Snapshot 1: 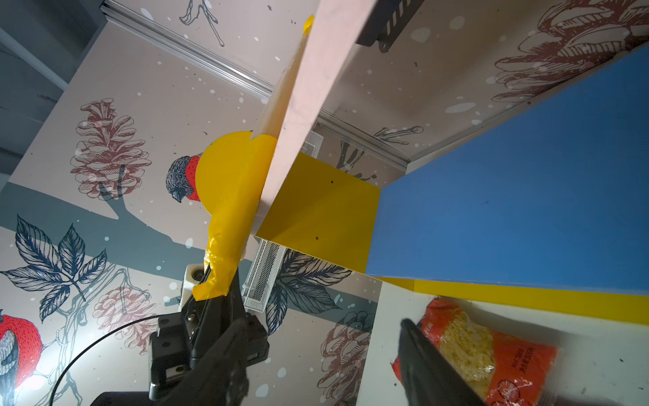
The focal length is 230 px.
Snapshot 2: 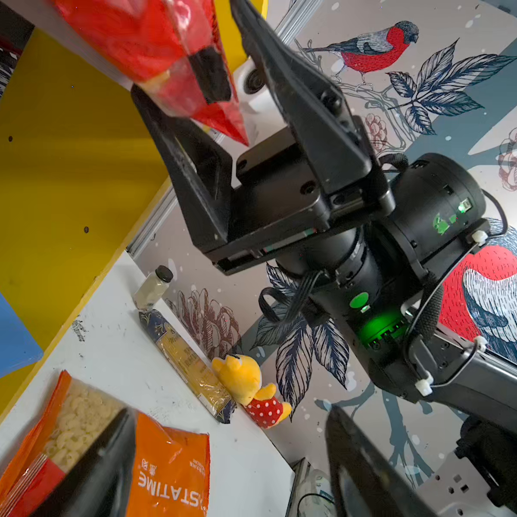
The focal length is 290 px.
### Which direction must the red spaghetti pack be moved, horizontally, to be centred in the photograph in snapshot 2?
right

